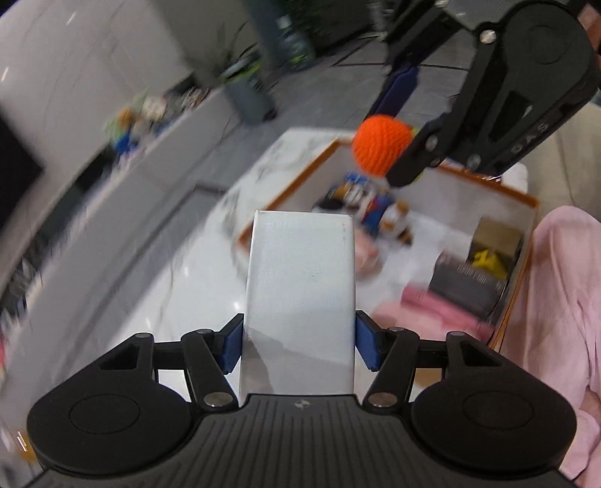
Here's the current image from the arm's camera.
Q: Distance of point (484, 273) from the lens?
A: 24.2 cm.
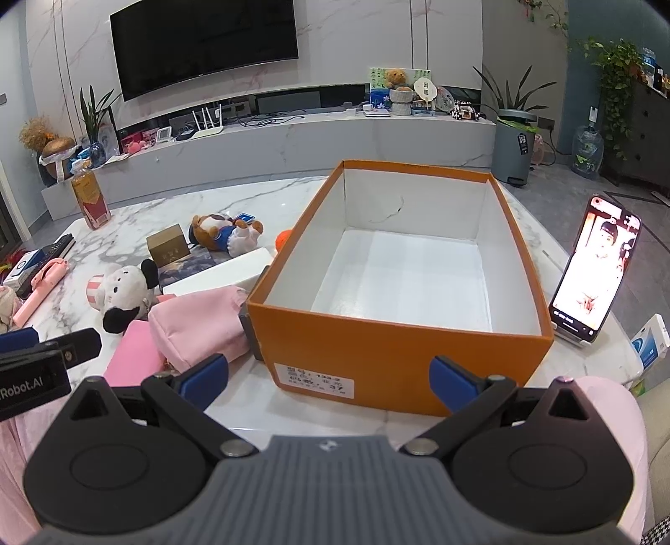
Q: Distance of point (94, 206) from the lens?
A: 53.4 cm.
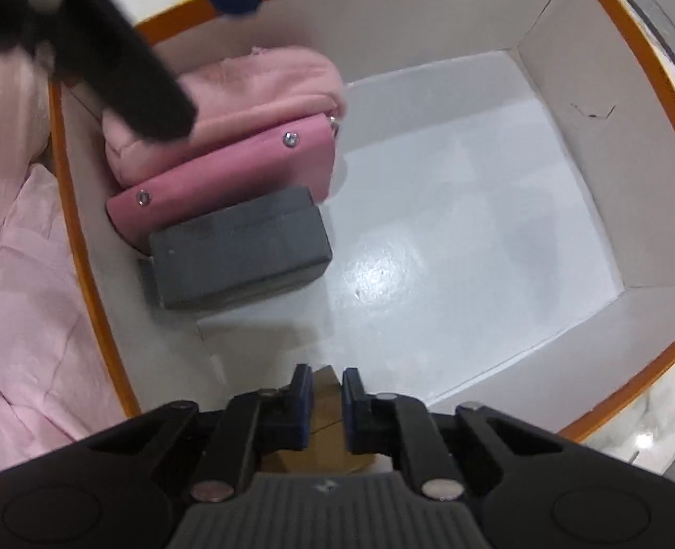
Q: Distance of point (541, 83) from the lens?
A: 26.7 cm.
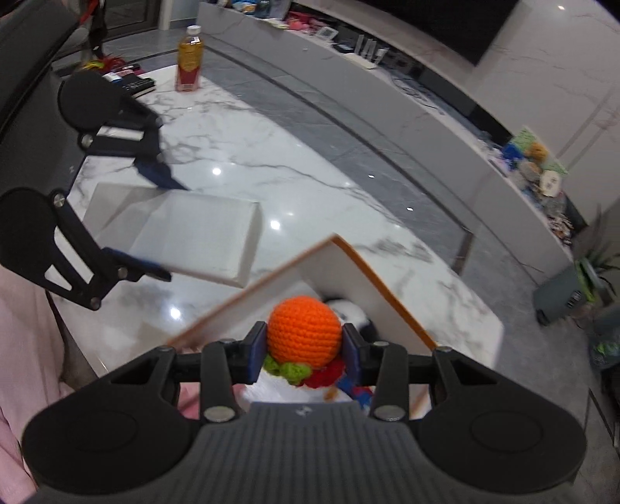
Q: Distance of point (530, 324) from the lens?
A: 115.8 cm.
